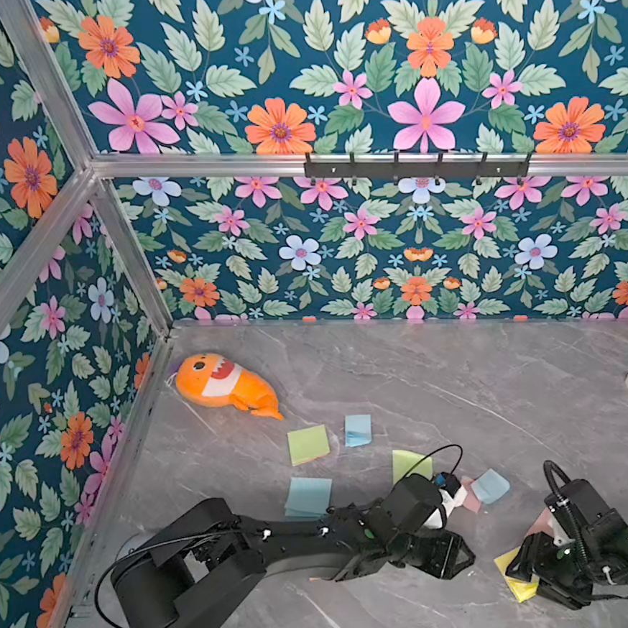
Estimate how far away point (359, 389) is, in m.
1.117
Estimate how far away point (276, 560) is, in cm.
50.2
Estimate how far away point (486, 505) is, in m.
0.937
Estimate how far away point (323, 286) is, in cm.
119.5
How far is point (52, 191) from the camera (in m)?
0.883
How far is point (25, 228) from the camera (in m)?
0.819
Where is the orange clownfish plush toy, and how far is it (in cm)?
(208, 379), 100.9 cm
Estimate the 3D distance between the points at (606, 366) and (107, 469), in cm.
105.9
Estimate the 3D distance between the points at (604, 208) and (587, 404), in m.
0.393
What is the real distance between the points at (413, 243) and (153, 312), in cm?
61.9
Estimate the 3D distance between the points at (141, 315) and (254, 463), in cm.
46.8
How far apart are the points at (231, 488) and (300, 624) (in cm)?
27.1
